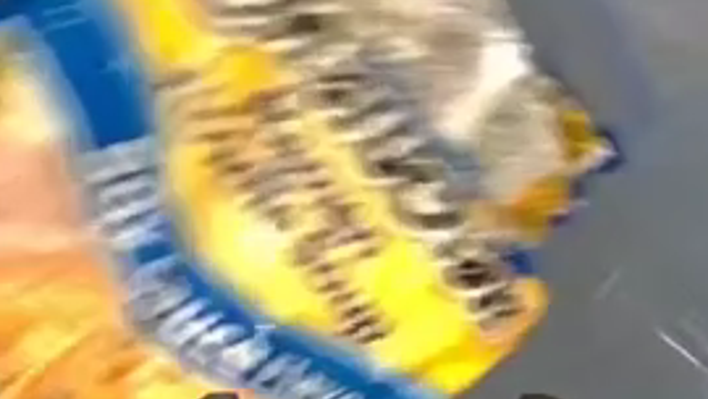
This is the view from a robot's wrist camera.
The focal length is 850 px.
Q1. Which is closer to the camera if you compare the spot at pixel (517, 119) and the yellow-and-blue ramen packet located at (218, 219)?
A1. The yellow-and-blue ramen packet located at (218, 219).

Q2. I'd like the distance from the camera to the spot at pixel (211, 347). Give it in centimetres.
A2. 16.1 centimetres.

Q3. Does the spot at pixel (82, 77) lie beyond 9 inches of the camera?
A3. Nope.

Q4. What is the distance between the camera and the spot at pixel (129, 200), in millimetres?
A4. 154 millimetres.

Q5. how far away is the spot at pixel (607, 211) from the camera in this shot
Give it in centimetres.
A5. 24.6 centimetres.

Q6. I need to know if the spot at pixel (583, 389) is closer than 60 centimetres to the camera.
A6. Yep.

